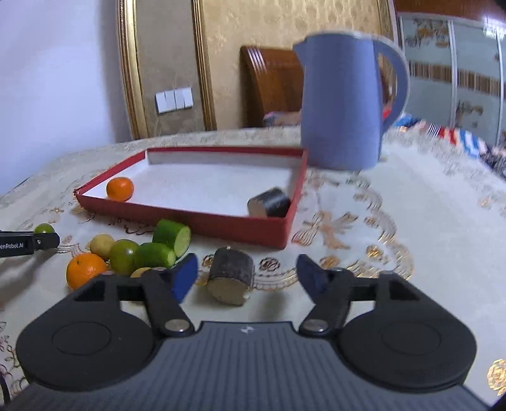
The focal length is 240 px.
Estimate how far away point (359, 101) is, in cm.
31.5
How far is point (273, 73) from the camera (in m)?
1.179
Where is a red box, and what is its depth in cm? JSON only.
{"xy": [199, 187], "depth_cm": 34.0}
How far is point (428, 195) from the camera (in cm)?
26.8
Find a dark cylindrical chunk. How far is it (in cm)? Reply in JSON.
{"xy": [232, 268], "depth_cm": 13.7}
